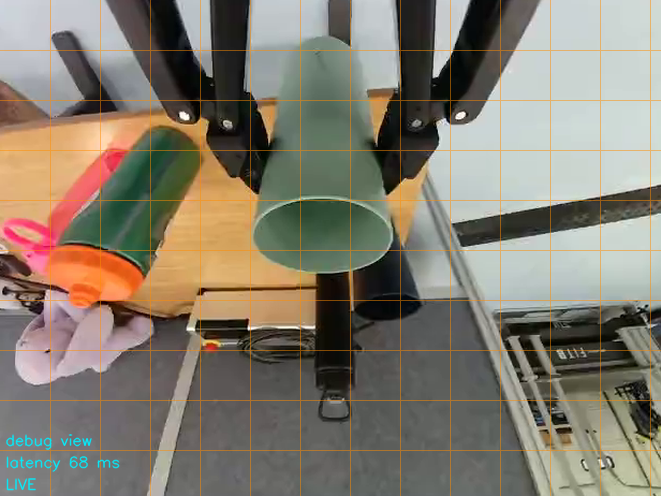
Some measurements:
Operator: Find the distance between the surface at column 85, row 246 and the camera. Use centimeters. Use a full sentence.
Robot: By my estimate, the surface at column 85, row 246 is 19.7 centimetres from the camera.
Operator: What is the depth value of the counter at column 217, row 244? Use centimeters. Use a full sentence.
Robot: Looking through the camera, the counter at column 217, row 244 is about 49.8 centimetres away.
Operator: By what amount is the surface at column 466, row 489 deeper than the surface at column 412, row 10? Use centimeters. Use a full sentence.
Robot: The extra depth of the surface at column 466, row 489 over the surface at column 412, row 10 is 49.0 centimetres.
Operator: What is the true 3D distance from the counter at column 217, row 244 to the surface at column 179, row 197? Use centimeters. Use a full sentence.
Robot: In the real scene, the counter at column 217, row 244 and the surface at column 179, row 197 are separated by 22.5 centimetres, point to point.
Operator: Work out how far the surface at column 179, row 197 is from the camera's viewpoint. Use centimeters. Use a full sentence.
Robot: The depth at the surface at column 179, row 197 is 28.4 centimetres.
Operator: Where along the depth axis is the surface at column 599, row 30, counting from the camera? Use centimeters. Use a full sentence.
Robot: The surface at column 599, row 30 is at a depth of 80.4 centimetres.
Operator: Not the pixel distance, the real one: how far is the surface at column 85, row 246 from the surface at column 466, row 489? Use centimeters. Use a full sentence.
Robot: The Euclidean distance from the surface at column 85, row 246 to the surface at column 466, row 489 measures 80.0 centimetres.
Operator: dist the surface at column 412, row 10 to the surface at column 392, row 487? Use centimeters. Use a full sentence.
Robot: Measured in 3D, the distance from the surface at column 412, row 10 to the surface at column 392, row 487 is 78.1 centimetres.
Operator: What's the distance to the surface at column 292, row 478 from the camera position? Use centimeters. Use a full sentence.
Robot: From the lens, the surface at column 292, row 478 is about 58.8 centimetres away.
